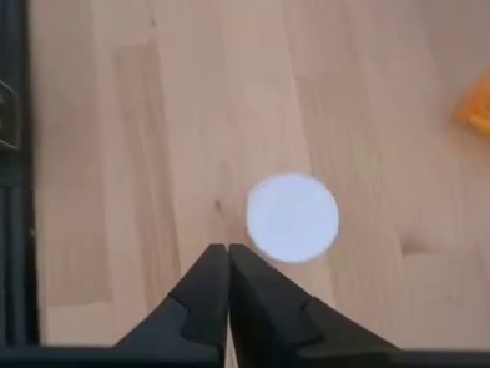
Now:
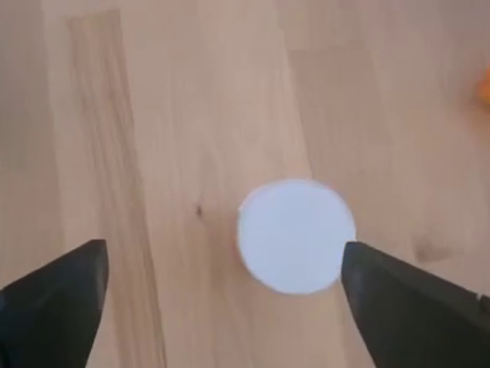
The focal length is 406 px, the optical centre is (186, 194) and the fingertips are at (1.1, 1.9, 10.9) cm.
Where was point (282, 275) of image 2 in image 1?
[280, 246]
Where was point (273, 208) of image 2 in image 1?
[274, 195]
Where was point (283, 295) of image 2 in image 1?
[283, 263]
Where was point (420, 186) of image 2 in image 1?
[407, 190]
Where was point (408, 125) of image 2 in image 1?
[397, 138]
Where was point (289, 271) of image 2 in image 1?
[286, 244]
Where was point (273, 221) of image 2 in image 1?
[273, 205]
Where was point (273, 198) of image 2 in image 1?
[275, 189]
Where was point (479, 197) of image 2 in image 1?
[459, 202]
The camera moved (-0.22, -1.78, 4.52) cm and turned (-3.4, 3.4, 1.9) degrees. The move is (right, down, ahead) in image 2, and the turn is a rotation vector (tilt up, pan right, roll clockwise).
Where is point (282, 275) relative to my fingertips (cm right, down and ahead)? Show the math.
Same point in image 1: (280, 246)
Lens distortion: small
Corrected for the turn = (280, 246) rotated by (3.4, -3.4, -1.9) degrees = (256, 219)
Shift in y = 219 - 275 = -56 px
Pixels from centre = 219 - 194 = 25 px
Depth = (focal length * move down - pixels from centre * move ahead) / shift = (406 * (-1.78) - 25 * 4.52) / (-56) = (-722.68 - 113) / (-56) = -835.68 / (-56) = 14.9 cm
Right of the camera = (x - centre x) * depth / focal length = (282 - 186) * 14.9 / 406 = 3.5 cm
Down from the camera = (y - centre y) * depth / focal length = (275 - 194) * 14.9 / 406 = 3.0 cm
From the fingertips = (right, down, depth) - fingertips = (3.5, 3.0, 14.9) - (1.1, 1.9, 10.9) = (2.4, 1.1, 4.0) cm
Between the fingers? no
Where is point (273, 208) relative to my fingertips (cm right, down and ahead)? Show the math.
Same point in image 1: (274, 195)
Lens distortion: small
Corrected for the turn = (274, 195) rotated by (3.4, -3.4, -1.9) degrees = (249, 169)
Shift in y = 169 - 208 = -39 px
Pixels from centre = 169 - 194 = -25 px
Depth = (focal length * move down - pixels from centre * move ahead) / shift = (406 * (-1.78) - (-25) * 4.52) / (-39) = (-722.68 - (-113)) / (-39) = -609.68 / (-39) = 15.6 cm
Right of the camera = (x - centre x) * depth / focal length = (273 - 186) * 15.6 / 406 = 3.3 cm
Down from the camera = (y - centre y) * depth / focal length = (208 - 194) * 15.6 / 406 = 0.5 cm
From the fingertips = (right, down, depth) - fingertips = (3.3, 0.5, 15.6) - (1.1, 1.9, 10.9) = (2.2, -1.4, 4.7) cm
Between the fingers? no
